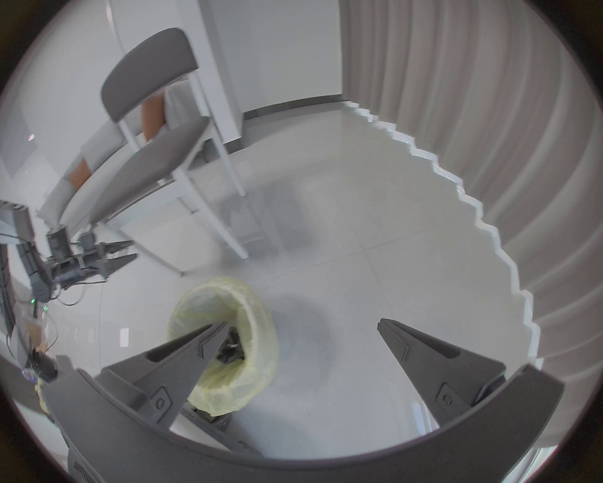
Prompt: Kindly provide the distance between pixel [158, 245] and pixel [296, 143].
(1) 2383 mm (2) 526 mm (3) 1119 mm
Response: 3

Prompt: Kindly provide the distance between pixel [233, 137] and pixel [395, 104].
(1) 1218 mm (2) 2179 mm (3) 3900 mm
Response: 1

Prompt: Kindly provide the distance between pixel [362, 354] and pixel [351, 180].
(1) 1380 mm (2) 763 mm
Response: 2

